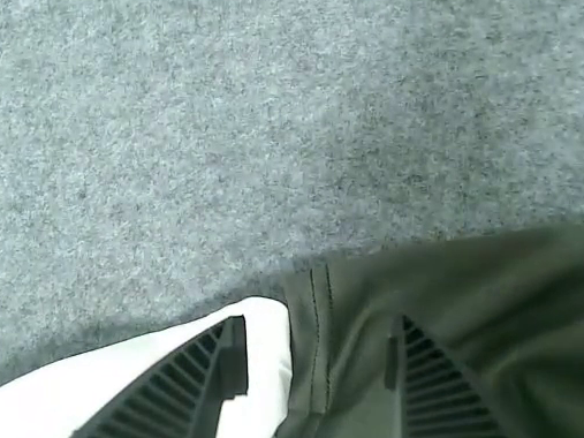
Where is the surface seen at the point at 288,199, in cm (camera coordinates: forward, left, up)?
(23.4, 0.2, 0.9)

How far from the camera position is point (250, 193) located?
0.238 m

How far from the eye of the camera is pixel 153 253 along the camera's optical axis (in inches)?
9.47

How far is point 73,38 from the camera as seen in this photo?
0.872ft

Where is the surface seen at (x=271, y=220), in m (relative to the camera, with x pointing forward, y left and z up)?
(0.234, 0.009, -0.001)

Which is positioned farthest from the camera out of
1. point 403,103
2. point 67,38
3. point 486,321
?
point 67,38

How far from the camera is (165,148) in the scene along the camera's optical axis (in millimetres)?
248

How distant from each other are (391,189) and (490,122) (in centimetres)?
4.9

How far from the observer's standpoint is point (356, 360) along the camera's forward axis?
21.7 centimetres

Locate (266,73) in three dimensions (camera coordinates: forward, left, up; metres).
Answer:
(0.245, 0.012, 0.068)

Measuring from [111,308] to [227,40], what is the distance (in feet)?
0.452

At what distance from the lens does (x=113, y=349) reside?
0.219 m

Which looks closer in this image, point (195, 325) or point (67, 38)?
point (195, 325)

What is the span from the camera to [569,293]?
20.6cm

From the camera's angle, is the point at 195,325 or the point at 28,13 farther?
the point at 28,13

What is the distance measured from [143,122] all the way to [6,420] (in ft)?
0.468

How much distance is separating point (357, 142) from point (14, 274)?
177 mm

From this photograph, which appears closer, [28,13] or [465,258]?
[465,258]

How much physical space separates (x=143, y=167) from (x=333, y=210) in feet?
0.307

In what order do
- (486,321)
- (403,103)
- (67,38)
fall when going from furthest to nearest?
(67,38) > (403,103) > (486,321)

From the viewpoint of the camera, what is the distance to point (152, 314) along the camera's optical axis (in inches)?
9.29

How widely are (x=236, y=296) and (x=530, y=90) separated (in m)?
0.153

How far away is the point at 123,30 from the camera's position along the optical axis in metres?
0.261
